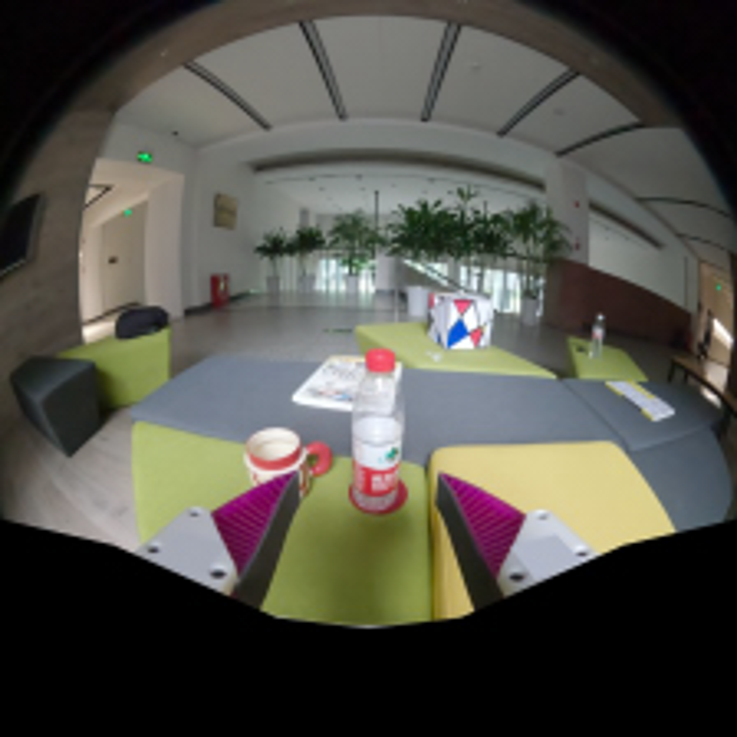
(1) How about the small bottle seen at (376, 488), does it exceed 0.1 m across? (Y/N)
Solution: N.
(2) please estimate depth for the small bottle seen at (376, 488)
(in m) A rough figure will do.
Solution: Roughly 0.36 m.
